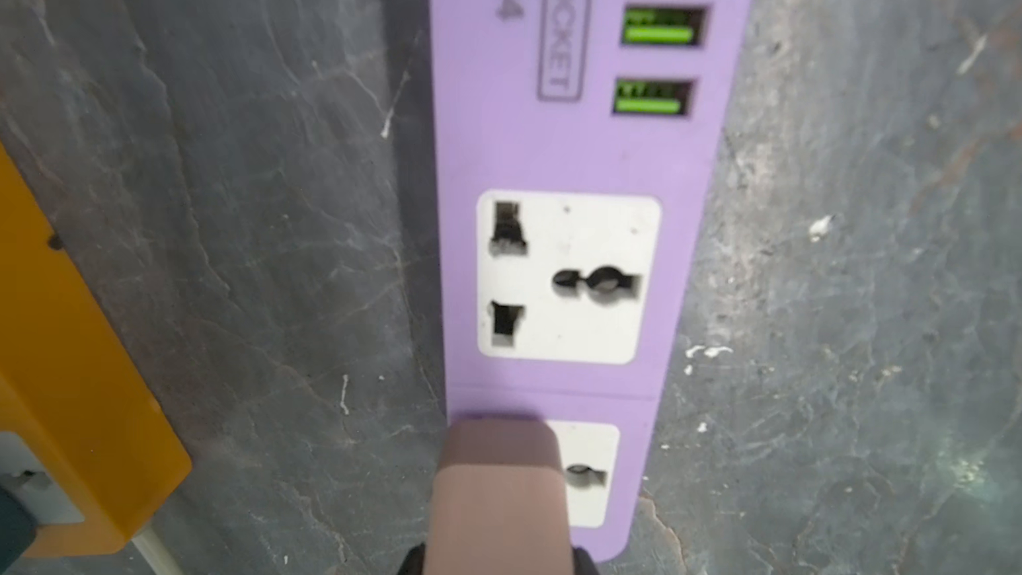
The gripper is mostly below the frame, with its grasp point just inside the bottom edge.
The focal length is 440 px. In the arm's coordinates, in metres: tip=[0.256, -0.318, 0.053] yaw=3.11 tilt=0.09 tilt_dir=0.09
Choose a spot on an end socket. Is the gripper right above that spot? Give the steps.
End socket: at (586, 478)
Where the gripper would land: (508, 404)
Offset right in the picture ≈ 0.021 m
Offset up in the picture ≈ 0.003 m
Picture right, in the arm's axes = (cos(yaw), sin(yaw)) = (cos(3.11), sin(3.11)) = (-1.000, 0.032)
Picture up, in the arm's axes = (-sin(yaw), cos(yaw)) = (-0.032, -1.000)
Move = offset right × picture right + offset up × picture up = 0.021 × (-1.000, 0.032) + 0.003 × (-0.032, -1.000) = (-0.021, -0.002) m
Goal = tip + move = (0.256, -0.318) + (-0.021, -0.002) = (0.235, -0.320) m
Distance to move = √((-0.021)² + (-0.002)²) = 0.021 m
Lined up (within 0.02 m)? 0.021 ≥ 0.02, so no
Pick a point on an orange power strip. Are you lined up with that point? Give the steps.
Orange power strip: at (6, 336)
Where the gripper would land: (508, 404)
Offset right in the picture ≈ -0.127 m
Offset up in the picture ≈ 0.032 m
Picture right, in the arm's axes = (cos(yaw), sin(yaw)) = (cos(3.11), sin(3.11)) = (-1.000, 0.032)
Picture up, in the arm's axes = (-sin(yaw), cos(yaw)) = (-0.032, -1.000)
Move = offset right × picture right + offset up × picture up = -0.127 × (-1.000, 0.032) + 0.032 × (-0.032, -1.000) = (0.126, -0.036) m
Goal = tip + move = (0.256, -0.318) + (0.126, -0.036) = (0.382, -0.354) m
Distance to move = √(0.126² + (-0.036)²) = 0.131 m
Lined up (within 0.02 m)? 0.131 ≥ 0.02, so no
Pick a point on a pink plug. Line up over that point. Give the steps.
Pink plug: at (497, 530)
Where the gripper would land: (508, 404)
Offset right in the picture ≈ 0.000 m
Offset up in the picture ≈ 0.021 m (as if seen from straight overhead; perspective puts the point's pixel below the landing spot)
Picture right, in the arm's axes = (cos(yaw), sin(yaw)) = (cos(3.11), sin(3.11)) = (-1.000, 0.032)
Picture up, in the arm's axes = (-sin(yaw), cos(yaw)) = (-0.032, -1.000)
Move = offset right × picture right + offset up × picture up = 0.000 × (-1.000, 0.032) + 0.021 × (-0.032, -1.000) = (-0.001, -0.021) m
Goal = tip + move = (0.256, -0.318) + (-0.001, -0.021) = (0.255, -0.339) m
Distance to move = √((-0.001)² + (-0.021)²) = 0.021 m
Lined up already (within 0.02 m)? 0.021 ≥ 0.02, so no
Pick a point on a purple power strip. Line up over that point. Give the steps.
Purple power strip: at (576, 151)
Where the gripper would land: (508, 404)
Offset right in the picture ≈ 0.012 m
Offset up in the picture ≈ 0.076 m
Picture right, in the arm's axes = (cos(yaw), sin(yaw)) = (cos(3.11), sin(3.11)) = (-1.000, 0.032)
Picture up, in the arm's axes = (-sin(yaw), cos(yaw)) = (-0.032, -1.000)
Move = offset right × picture right + offset up × picture up = 0.012 × (-1.000, 0.032) + 0.076 × (-0.032, -1.000) = (-0.014, -0.076) m
Goal = tip + move = (0.256, -0.318) + (-0.014, -0.076) = (0.242, -0.394) m
Distance to move = √((-0.014)² + (-0.076)²) = 0.077 m
Lined up already (within 0.02 m)? 0.077 ≥ 0.02, so no
